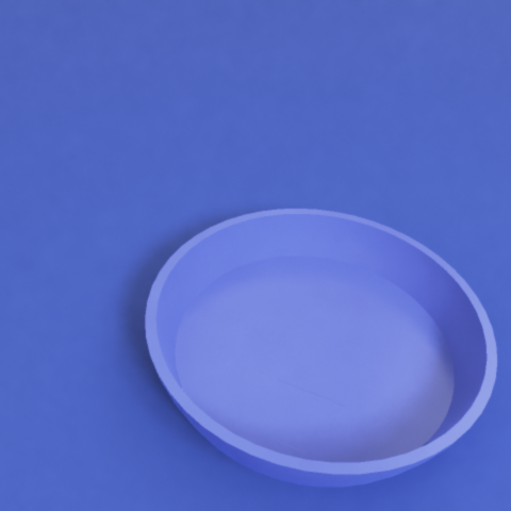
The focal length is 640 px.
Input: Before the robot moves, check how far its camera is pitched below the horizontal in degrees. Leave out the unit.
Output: 41
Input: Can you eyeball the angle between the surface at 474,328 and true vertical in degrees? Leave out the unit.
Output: 15
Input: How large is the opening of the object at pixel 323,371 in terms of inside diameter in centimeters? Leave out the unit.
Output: 13
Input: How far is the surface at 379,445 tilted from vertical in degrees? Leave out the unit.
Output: 90
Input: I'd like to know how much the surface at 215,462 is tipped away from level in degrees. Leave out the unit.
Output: 0
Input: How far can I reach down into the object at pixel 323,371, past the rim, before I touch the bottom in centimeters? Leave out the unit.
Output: 2
